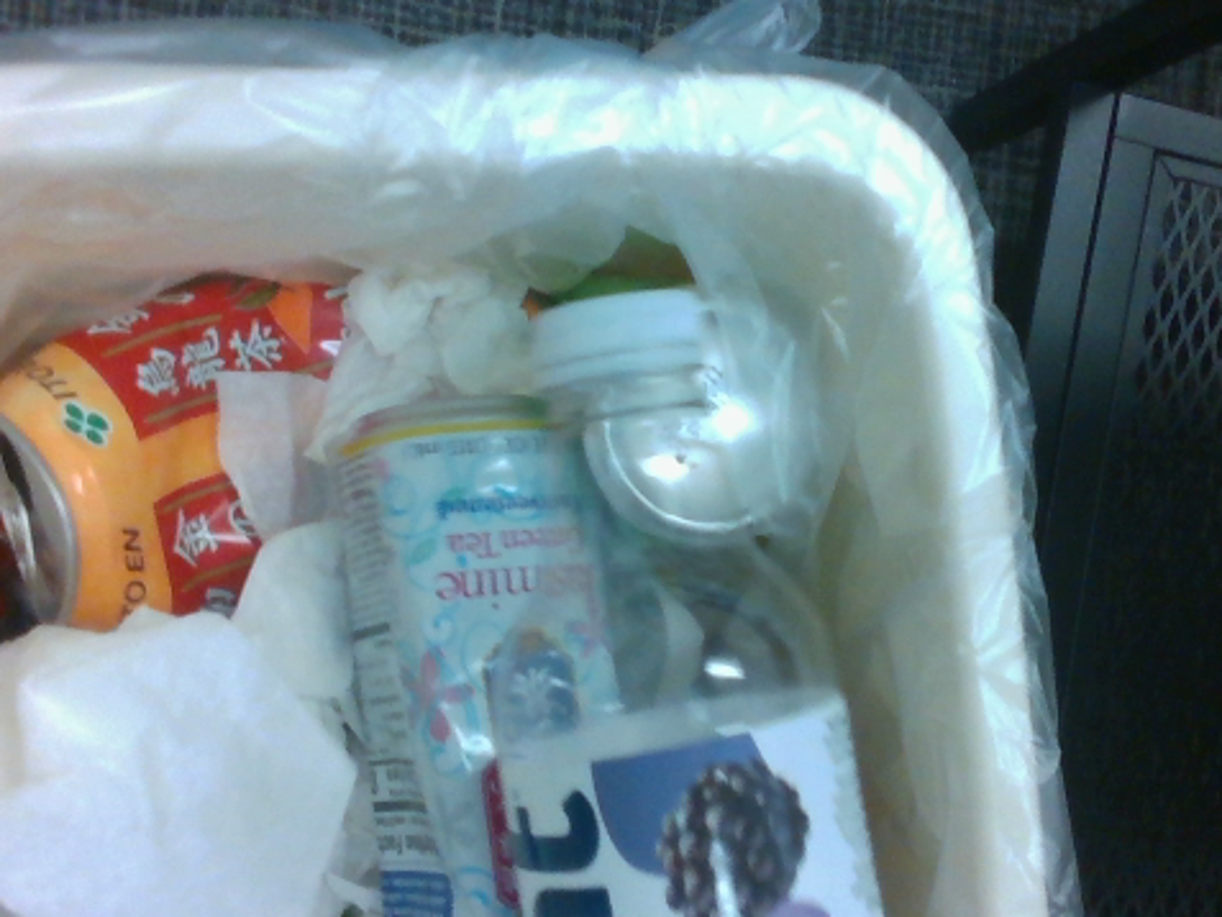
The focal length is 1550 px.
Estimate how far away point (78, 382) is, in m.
0.326
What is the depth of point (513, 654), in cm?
30.8
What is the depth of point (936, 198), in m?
0.271
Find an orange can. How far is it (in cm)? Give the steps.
Position in the image: (96, 457)
Opposite edges: (135, 313), (237, 592)
Size in the image = √((237 − 135)² + (592 − 313)²) = 297 px
True size ≈ 6.4 cm
Depth = focal length × true size / size in the image = 1550 × 6.4 / 297 = 33.4 cm
